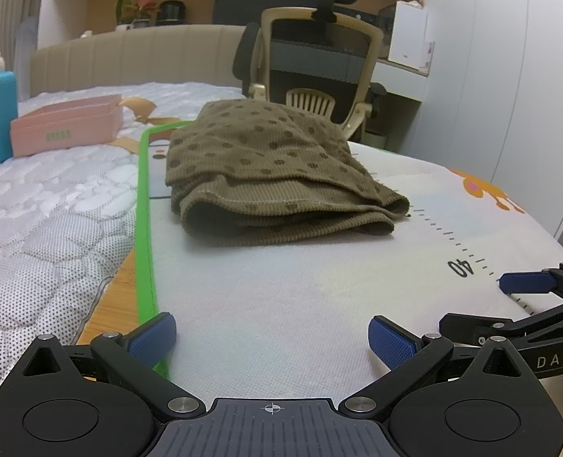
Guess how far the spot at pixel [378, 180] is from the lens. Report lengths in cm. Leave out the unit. 39.2
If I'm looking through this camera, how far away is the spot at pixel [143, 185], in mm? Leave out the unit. 285
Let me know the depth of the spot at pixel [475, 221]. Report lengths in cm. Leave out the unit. 33.5
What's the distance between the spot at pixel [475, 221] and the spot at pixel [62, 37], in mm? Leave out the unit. 2418
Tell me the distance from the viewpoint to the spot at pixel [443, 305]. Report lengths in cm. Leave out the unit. 19.5
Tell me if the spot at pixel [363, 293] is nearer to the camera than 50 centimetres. yes
